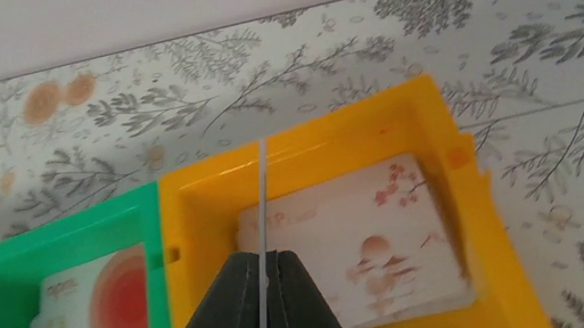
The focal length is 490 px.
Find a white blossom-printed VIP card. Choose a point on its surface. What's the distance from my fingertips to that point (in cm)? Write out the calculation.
Where the fingertips would meet: pixel (269, 277), depth ~ 9.5 cm
White blossom-printed VIP card: pixel (359, 223), depth ~ 20.7 cm
Forward = object depth - fingertip depth = 20.7 - 9.5 = 11.2 cm
Right of the fingertips ~ 4.0 cm
Down from the fingertips ~ 1.7 cm
Distance = sqrt(forward**2 + right**2 + down**2) = sqrt(11.2**2 + 4.0**2 + 1.7**2) = 12.0 cm
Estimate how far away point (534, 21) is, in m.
0.251
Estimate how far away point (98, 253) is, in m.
0.246
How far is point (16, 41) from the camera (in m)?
0.384
